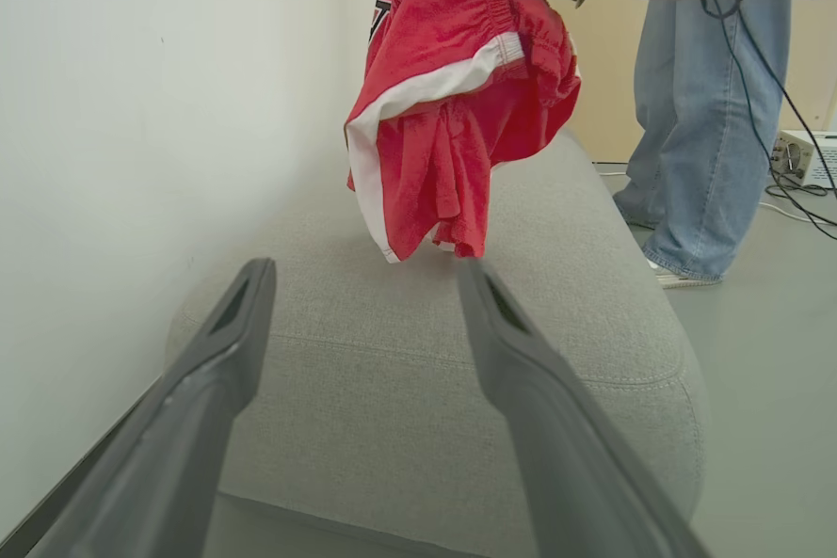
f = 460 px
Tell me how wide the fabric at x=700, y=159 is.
27.9 centimeters
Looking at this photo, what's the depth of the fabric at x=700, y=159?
99.8 centimeters
